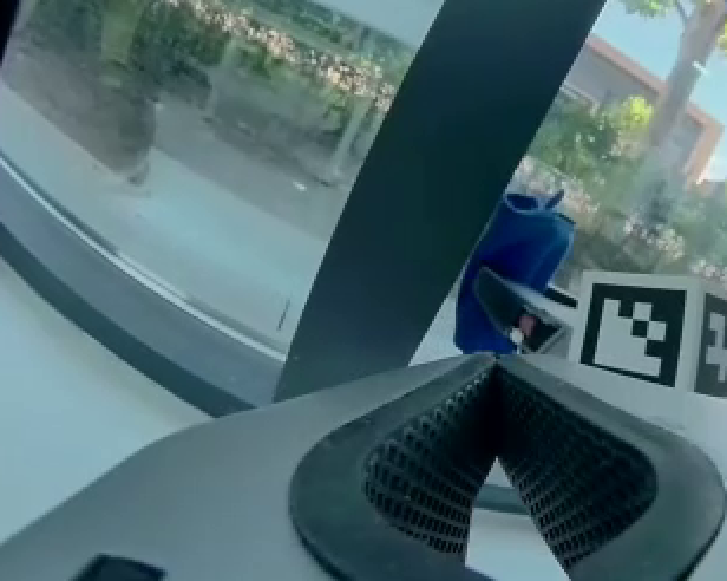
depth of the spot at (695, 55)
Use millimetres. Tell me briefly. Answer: Its depth is about 191 millimeters.
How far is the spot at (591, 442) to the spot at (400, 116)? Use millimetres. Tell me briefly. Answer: Just about 160 millimeters.
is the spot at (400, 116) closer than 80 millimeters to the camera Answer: no
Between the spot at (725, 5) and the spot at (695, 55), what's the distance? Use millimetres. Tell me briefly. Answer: I'd say 67 millimeters.
